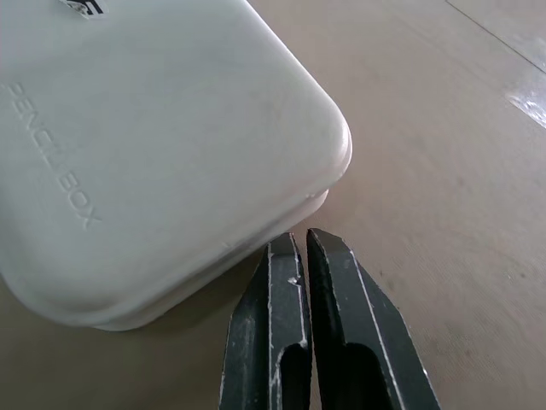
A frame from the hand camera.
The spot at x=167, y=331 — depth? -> 0.094 m.
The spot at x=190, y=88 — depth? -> 0.100 m.
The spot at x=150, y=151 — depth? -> 0.092 m.
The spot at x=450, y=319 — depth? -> 0.100 m.
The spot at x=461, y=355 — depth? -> 0.096 m.
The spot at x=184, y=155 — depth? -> 0.091 m.
